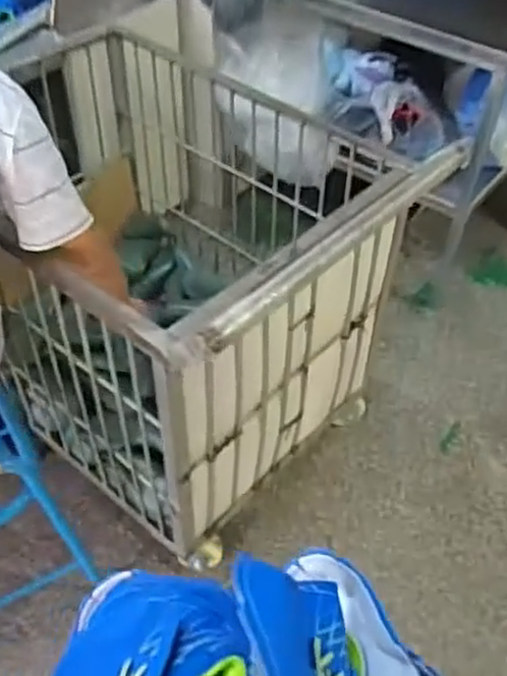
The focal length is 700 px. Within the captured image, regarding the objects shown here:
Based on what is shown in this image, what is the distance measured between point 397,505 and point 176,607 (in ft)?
3.60

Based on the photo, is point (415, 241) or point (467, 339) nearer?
point (467, 339)

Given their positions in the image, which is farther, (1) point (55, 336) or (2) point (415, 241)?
(2) point (415, 241)

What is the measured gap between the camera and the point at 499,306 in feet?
6.90

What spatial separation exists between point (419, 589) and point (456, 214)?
3.087 ft

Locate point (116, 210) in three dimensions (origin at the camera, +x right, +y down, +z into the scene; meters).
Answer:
(-0.352, -0.329, 1.839)

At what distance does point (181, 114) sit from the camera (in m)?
1.67

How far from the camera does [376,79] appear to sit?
5.990 feet

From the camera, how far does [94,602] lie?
2.431 ft

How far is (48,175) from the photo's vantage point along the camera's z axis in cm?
97.5

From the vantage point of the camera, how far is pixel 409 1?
218.7 cm

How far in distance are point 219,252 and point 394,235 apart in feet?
2.07

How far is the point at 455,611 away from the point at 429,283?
1075 mm

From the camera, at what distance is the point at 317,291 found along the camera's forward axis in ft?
3.86

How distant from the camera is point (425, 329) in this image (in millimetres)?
2051

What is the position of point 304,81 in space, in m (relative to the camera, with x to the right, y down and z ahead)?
(0.141, -0.693, 1.925)

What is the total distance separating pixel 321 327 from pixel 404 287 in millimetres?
985

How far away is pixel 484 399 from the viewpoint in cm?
185.3

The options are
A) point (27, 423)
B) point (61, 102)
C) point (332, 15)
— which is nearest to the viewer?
point (27, 423)

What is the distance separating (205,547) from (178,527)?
17.4cm

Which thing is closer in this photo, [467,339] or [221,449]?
[221,449]

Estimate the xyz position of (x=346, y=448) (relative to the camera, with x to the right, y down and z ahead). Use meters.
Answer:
(0.232, 0.275, 1.726)

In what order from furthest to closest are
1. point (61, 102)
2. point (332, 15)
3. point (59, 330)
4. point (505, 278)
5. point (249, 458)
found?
point (505, 278)
point (332, 15)
point (61, 102)
point (249, 458)
point (59, 330)
